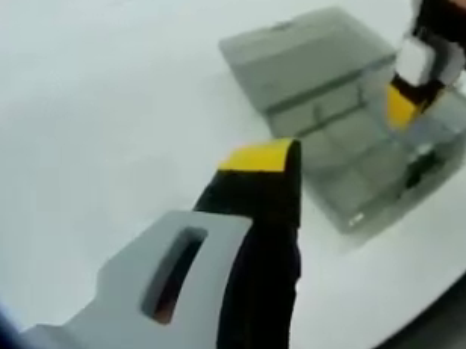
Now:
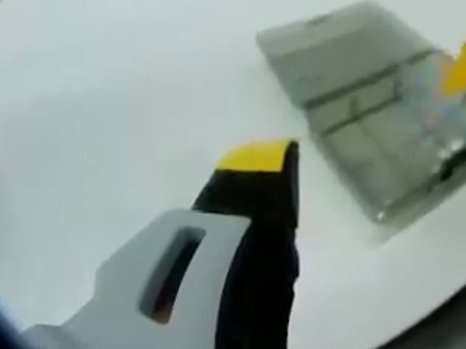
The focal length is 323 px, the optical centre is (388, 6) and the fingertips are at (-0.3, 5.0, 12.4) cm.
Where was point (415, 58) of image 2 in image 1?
[379, 63]
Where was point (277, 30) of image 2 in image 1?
[240, 38]
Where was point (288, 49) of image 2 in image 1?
[252, 56]
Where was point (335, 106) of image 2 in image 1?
[298, 113]
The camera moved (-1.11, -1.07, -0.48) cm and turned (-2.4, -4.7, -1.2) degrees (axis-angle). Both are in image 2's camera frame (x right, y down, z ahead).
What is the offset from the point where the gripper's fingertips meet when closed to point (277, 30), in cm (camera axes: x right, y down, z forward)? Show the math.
Match in image 1: (240, 38)
Lens distortion: too large to triangulate
Depth by eye ≈ 35.1 cm
Right of the camera ≈ -12.6 cm
Down from the camera ≈ 2.8 cm
Offset = (right, down, depth) - fingertips = (-12.6, 2.8, 35.1) - (-0.3, 5.0, 12.4) = (-12.3, -2.2, 22.7) cm
Between the fingers? no
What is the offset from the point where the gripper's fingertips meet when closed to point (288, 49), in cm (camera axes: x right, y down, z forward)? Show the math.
Match in image 1: (252, 56)
Lens distortion: too large to triangulate
Depth by eye ≈ 34.0 cm
Right of the camera ≈ -11.0 cm
Down from the camera ≈ 4.7 cm
Offset = (right, down, depth) - fingertips = (-11.0, 4.7, 34.0) - (-0.3, 5.0, 12.4) = (-10.7, -0.3, 21.6) cm
Between the fingers? no
